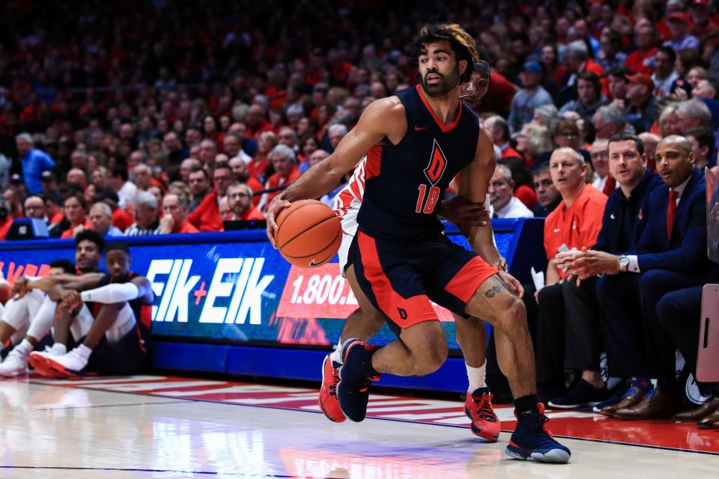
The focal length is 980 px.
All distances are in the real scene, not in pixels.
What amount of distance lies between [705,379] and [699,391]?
0.74 m

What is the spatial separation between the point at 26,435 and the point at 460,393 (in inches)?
124

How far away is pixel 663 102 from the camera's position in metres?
8.64

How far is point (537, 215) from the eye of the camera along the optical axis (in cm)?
800

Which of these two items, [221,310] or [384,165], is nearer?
[384,165]

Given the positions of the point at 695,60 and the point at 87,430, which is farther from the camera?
the point at 695,60

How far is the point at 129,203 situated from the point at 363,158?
7.21m

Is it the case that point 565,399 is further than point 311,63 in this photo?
No

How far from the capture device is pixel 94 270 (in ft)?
29.6

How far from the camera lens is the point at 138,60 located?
70.6ft

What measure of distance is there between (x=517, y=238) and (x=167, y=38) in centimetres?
1670

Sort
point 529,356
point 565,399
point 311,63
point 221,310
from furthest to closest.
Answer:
point 311,63 > point 221,310 > point 565,399 > point 529,356

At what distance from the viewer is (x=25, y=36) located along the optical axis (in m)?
24.4

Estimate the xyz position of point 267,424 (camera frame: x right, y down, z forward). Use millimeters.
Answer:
(-520, 1052, 5547)

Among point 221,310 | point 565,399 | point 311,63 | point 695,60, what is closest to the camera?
point 565,399

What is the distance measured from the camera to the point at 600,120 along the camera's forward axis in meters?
9.16

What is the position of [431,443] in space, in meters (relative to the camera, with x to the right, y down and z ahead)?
(0.36, 1.02, 4.89)

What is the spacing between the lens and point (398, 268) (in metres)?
4.75

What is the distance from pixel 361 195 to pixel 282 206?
90 centimetres

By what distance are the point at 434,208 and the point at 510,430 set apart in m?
1.41

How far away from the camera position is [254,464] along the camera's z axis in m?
4.20

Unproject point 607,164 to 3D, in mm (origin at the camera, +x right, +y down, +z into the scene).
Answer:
(2085, -634, 8234)

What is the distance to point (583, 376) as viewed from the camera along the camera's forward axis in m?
6.45
